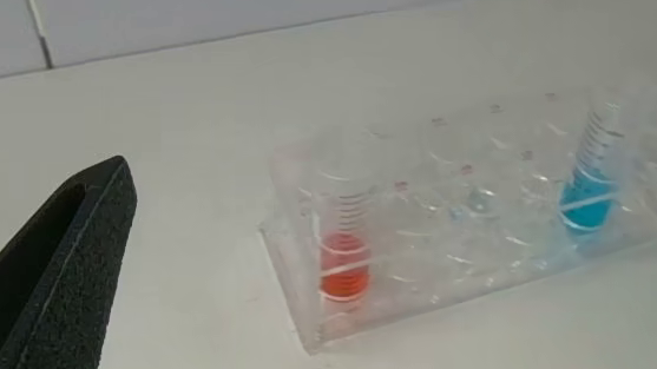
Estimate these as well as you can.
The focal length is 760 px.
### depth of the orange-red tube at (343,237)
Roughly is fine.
0.36 m

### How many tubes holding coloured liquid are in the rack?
Two tubes

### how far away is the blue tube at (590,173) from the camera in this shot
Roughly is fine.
0.40 m

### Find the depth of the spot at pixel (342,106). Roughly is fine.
0.53 m

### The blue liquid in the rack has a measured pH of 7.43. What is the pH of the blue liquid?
pH 7.43

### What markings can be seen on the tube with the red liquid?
It has a row of horizontal lines up its side.

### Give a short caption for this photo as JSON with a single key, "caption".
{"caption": "Tubes of red and blue liquid in a clear plastic rack on a white surface"}

